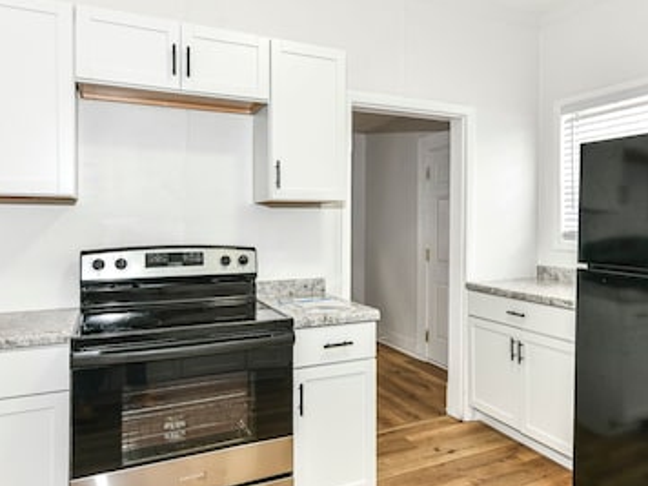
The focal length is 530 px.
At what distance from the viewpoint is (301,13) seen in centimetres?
289

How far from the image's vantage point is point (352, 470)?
2.47 m

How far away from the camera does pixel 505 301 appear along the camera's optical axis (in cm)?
318

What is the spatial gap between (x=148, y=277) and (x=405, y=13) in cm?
213

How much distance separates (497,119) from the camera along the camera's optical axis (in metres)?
3.52

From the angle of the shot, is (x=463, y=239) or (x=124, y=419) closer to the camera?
(x=124, y=419)

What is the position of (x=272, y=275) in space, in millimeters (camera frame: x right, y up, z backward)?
(-268, -168, -2886)

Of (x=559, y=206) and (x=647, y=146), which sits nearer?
(x=647, y=146)

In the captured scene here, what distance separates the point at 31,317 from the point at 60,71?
100 centimetres

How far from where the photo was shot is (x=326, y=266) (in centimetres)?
301

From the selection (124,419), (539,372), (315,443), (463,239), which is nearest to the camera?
(124,419)

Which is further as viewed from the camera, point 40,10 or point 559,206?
point 559,206

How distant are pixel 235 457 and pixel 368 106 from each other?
77.6 inches

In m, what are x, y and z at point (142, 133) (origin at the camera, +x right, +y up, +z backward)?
(-0.85, 0.52, -2.57)

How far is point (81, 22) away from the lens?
2.15m

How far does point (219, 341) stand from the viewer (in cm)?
207

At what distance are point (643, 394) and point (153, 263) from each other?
2136mm

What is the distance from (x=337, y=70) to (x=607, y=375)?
1868 millimetres

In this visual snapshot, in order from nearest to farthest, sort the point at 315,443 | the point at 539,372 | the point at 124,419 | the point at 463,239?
the point at 124,419 → the point at 315,443 → the point at 539,372 → the point at 463,239

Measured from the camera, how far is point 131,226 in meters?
2.58

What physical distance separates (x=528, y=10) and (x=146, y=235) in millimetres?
2868

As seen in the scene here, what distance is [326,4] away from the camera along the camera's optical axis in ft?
9.68

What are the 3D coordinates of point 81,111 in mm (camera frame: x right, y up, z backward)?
(-1092, 599, -2467)
